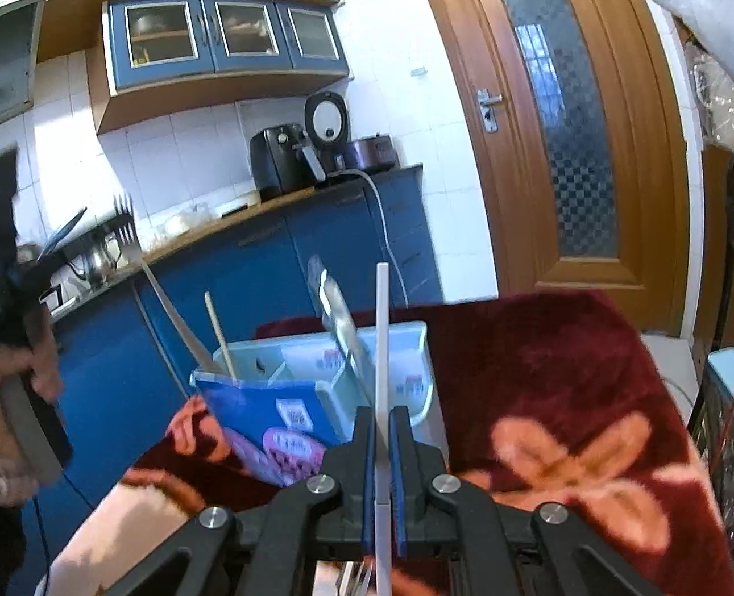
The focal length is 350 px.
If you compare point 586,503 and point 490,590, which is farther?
point 586,503

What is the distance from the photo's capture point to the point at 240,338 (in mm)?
861

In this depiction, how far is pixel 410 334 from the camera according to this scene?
0.240 m

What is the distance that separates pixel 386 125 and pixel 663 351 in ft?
5.069

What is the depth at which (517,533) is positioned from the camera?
0.190ft

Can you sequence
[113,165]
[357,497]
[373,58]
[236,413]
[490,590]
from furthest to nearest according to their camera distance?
1. [373,58]
2. [113,165]
3. [236,413]
4. [357,497]
5. [490,590]

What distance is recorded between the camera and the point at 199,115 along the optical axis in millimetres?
1194

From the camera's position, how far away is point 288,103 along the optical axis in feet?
4.987

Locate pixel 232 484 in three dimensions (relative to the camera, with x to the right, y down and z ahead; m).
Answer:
(-0.128, 0.172, 0.276)

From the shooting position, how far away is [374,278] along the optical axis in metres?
1.291

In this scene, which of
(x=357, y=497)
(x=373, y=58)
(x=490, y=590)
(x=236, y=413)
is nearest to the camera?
(x=490, y=590)

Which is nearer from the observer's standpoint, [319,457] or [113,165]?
[319,457]

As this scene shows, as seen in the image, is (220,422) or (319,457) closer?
(319,457)

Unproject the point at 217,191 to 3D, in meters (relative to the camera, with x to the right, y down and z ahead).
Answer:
(-0.613, -0.446, 1.299)

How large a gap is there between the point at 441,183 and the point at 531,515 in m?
1.542

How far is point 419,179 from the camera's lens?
1512mm

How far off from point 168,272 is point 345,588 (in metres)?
0.742

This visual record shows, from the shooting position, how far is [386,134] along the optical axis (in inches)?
54.85

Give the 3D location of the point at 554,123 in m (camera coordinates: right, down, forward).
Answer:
(0.684, -0.672, 1.049)

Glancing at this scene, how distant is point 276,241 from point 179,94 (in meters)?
0.701

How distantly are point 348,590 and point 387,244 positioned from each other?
1251mm

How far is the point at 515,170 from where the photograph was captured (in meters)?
1.223

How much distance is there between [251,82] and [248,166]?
385 millimetres
